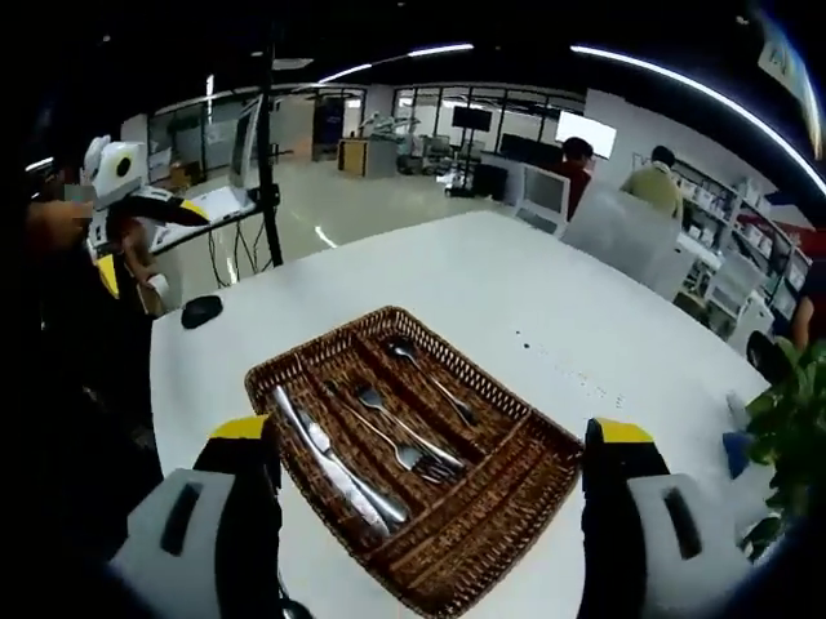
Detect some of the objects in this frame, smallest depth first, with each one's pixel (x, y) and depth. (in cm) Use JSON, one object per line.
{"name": "silver knife", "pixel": [390, 510], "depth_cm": 21.6}
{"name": "brown wicker basket", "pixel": [522, 507], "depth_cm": 22.3}
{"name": "silver knife", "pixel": [333, 471], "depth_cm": 24.0}
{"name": "silver fork", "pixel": [411, 458], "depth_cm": 26.9}
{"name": "silver fork", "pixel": [368, 396], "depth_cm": 32.8}
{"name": "black computer mouse", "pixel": [196, 312], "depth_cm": 38.2}
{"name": "silver fork", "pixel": [398, 348], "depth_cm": 40.3}
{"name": "white office chair", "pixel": [621, 230], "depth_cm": 80.5}
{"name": "white office chair", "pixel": [542, 204], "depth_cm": 182.2}
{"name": "black monitor", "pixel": [467, 117], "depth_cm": 348.2}
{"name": "black monitor", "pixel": [542, 155], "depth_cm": 416.1}

